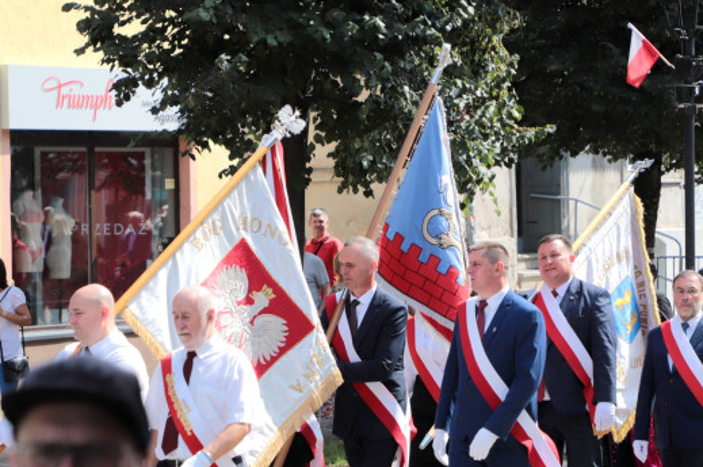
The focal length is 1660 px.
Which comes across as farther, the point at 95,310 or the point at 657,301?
the point at 657,301

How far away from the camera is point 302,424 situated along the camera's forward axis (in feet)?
30.0

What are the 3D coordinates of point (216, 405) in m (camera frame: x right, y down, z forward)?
(-0.60, 0.76, 7.35)

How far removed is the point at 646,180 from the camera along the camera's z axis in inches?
811

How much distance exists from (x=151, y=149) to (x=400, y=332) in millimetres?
12846

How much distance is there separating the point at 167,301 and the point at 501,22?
7.28m

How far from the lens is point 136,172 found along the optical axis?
71.2ft

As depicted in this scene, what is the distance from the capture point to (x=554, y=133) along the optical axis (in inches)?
776

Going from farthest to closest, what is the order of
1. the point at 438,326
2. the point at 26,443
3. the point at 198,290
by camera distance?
the point at 438,326 → the point at 198,290 → the point at 26,443

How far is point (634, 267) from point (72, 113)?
10304 millimetres

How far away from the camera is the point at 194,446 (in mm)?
7370

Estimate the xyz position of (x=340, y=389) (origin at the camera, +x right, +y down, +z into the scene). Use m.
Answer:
(-0.06, 0.89, 9.48)

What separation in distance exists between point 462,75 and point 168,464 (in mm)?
7790

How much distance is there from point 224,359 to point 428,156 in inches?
150

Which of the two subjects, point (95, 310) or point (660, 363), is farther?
point (660, 363)

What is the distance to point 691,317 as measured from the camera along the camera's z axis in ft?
33.0

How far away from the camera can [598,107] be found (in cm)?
1919

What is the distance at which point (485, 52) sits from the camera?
15.0 metres

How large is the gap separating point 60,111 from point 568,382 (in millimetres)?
11643

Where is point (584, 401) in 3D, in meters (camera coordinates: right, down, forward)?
(1.40, 1.01, 9.95)

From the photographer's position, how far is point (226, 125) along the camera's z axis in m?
13.8

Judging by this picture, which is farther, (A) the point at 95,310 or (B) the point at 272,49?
(B) the point at 272,49

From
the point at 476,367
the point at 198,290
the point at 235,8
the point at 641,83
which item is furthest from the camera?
the point at 641,83
